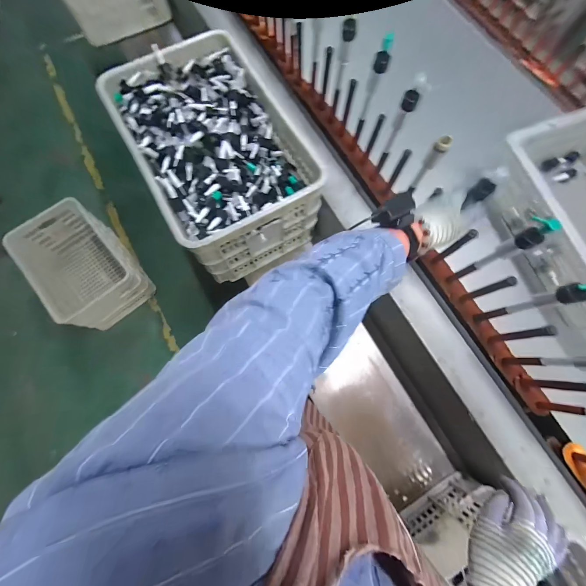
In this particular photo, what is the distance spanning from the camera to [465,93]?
928mm

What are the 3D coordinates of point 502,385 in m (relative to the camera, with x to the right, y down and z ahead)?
(0.446, 0.197, 0.577)

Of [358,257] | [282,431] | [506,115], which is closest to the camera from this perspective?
[282,431]

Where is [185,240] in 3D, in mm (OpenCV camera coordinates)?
(-217, -106, 547)

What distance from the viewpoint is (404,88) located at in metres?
0.998

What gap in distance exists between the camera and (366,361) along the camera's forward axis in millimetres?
767

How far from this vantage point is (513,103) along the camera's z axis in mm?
859

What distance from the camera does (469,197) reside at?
455 mm

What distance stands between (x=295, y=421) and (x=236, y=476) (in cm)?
7.1

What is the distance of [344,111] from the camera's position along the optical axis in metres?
0.655

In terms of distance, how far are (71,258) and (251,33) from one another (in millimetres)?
1282

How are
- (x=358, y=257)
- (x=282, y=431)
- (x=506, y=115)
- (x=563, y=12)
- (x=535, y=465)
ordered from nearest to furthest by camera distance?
(x=282, y=431), (x=358, y=257), (x=535, y=465), (x=563, y=12), (x=506, y=115)

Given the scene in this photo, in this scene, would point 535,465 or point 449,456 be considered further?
point 449,456

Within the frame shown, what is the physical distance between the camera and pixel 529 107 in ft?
2.726

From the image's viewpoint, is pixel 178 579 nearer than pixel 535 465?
Yes

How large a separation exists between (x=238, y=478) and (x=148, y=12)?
150.0 cm

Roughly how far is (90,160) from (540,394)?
221.7 cm

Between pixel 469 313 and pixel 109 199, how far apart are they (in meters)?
1.860

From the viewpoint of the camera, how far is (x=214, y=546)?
0.366ft

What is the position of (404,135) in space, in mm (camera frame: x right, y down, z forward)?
(450, -635, 1093)

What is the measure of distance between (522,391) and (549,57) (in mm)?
938

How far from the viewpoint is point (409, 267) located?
0.650m

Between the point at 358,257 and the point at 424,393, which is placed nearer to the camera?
the point at 358,257
